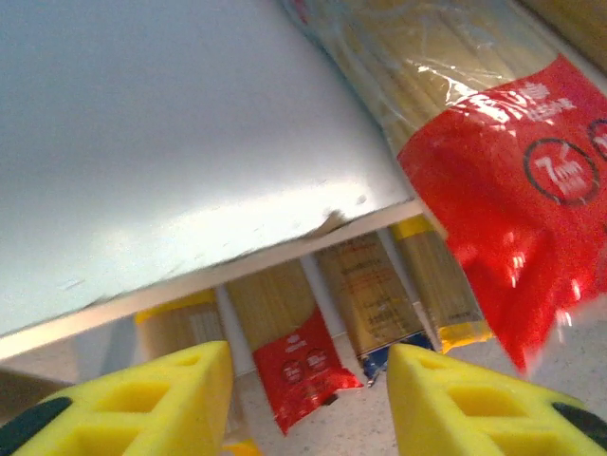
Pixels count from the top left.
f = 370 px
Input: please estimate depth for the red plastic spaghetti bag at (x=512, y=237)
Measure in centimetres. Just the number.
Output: 10.1
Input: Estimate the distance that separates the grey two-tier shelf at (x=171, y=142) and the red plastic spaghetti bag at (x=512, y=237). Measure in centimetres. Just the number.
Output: 11.3
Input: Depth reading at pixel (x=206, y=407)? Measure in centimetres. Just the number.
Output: 7.3
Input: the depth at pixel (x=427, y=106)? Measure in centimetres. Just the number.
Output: 11.8
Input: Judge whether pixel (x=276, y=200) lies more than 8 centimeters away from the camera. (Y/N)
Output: Y
